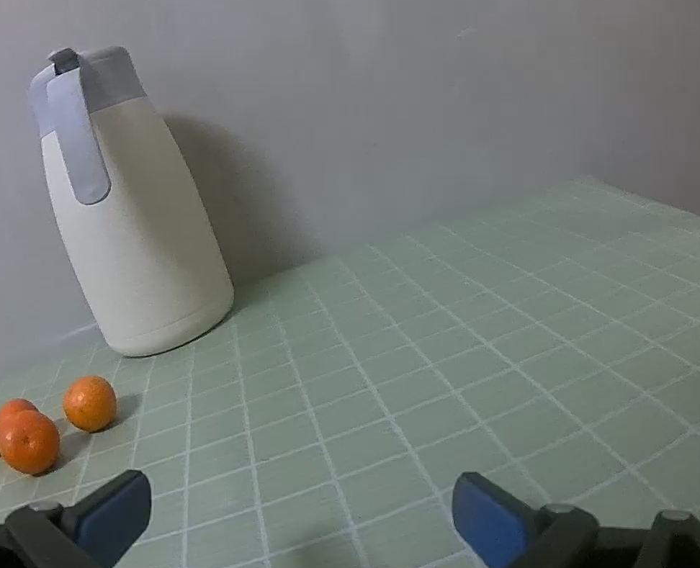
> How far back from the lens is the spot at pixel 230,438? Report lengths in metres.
~0.281 metres
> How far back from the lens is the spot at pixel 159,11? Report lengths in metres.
~0.464 metres
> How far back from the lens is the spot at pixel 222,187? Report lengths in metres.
~0.524 metres
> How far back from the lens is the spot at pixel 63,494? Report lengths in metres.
~0.263 metres
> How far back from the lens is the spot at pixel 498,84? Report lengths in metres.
~0.558 metres
